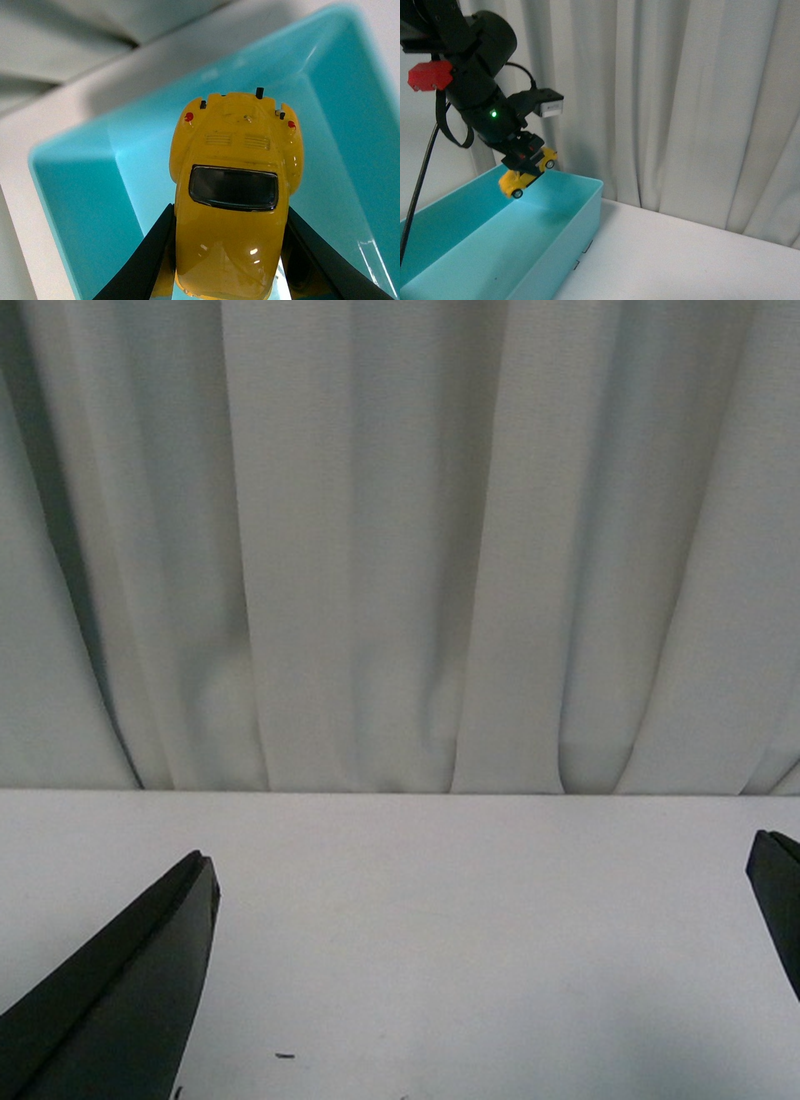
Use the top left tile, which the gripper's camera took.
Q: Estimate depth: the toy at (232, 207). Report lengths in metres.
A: 0.073 metres
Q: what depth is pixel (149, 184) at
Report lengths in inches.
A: 11.1 inches
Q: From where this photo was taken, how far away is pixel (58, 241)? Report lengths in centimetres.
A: 18.8 centimetres
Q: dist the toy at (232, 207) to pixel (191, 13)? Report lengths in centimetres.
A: 22.7 centimetres
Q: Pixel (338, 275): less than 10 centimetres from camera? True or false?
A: true
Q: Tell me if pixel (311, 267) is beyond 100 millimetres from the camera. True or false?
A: false
